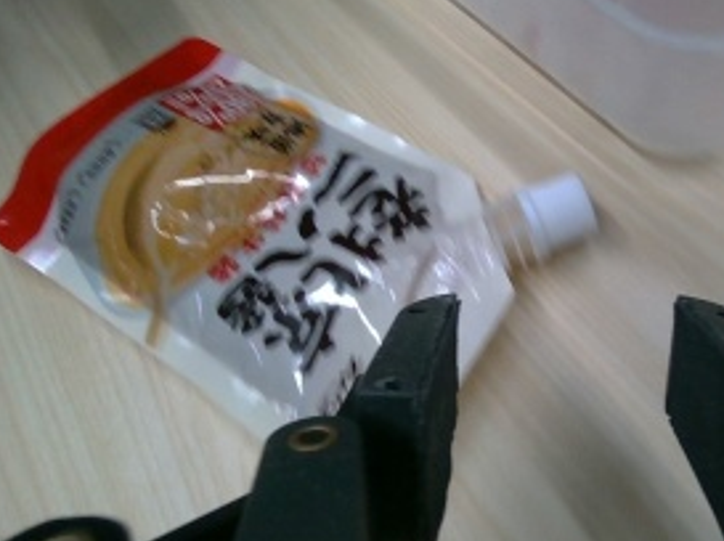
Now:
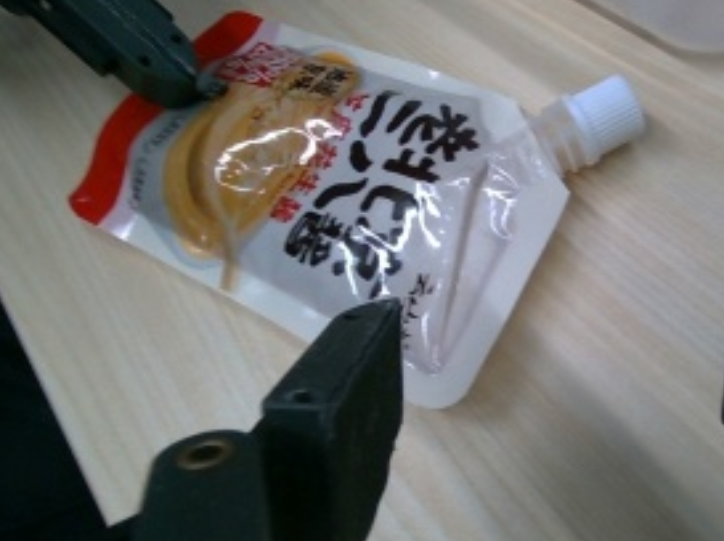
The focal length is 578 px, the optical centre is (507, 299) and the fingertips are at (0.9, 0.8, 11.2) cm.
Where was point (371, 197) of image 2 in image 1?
[313, 270]
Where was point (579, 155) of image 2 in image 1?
[528, 251]
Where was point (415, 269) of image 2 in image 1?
[348, 350]
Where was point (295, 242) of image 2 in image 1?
[228, 305]
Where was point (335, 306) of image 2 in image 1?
[264, 378]
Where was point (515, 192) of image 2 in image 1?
[460, 281]
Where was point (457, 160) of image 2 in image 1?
[405, 240]
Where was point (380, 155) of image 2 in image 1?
[329, 226]
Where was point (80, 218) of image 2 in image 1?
out of view
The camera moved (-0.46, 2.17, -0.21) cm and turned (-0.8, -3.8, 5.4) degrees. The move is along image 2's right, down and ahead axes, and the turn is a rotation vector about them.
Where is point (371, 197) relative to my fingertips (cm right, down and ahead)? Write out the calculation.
Match in image 1: (313, 270)
Lens distortion: small
Corrected for the turn = (313, 270) rotated by (0.8, 3.8, -5.4) degrees = (352, 279)
Disparity in y = 279 − 197 = 82 px
Pixels from centre = 279 − 299 = -20 px
Depth = (focal length × move down − pixels from centre × move ahead) ÷ disparity = (578 × 2.17 − (-20) × (-0.21)) ÷ 82 = (1254.26 − 4.2) ÷ 82 = 1250.06 ÷ 82 = 15.2 cm
Right of the camera = (x − centre x) × depth ÷ focal length = (371 − 507) × 15.2 ÷ 578 = -3.6 cm
Down from the camera = (y − centre y) × depth ÷ focal length = (197 − 299) × 15.2 ÷ 578 = -2.7 cm
From the fingertips = (right, down, depth) − fingertips = (-3.6, -2.7, 15.2) − (0.9, 0.8, 11.2) = (-4.5, -3.5, 4.0) cm
Between the fingers? no
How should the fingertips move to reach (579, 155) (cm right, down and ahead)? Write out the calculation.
Match in image 1: (528, 251)
Lens distortion: small
Corrected for the turn = (528, 251) rotated by (0.8, 3.8, -5.4) degrees = (561, 239)
Disparity in y = 239 − 155 = 84 px
Pixels from centre = 239 − 299 = -60 px
Depth = (focal length × move down − pixels from centre × move ahead) ÷ disparity = (578 × 2.17 − (-60) × (-0.21)) ÷ 84 = (1254.26 − 12.6) ÷ 84 = 1241.66 ÷ 84 = 14.8 cm
Right of the camera = (x − centre x) × depth ÷ focal length = (579 − 507) × 14.8 ÷ 578 = 1.8 cm
Down from the camera = (y − centre y) × depth ÷ focal length = (155 − 299) × 14.8 ÷ 578 = -3.7 cm
From the fingertips = (right, down, depth) − fingertips = (1.8, -3.7, 14.8) − (0.9, 0.8, 11.2) = (0.9, -4.5, 3.6) cm
Between the fingers? no
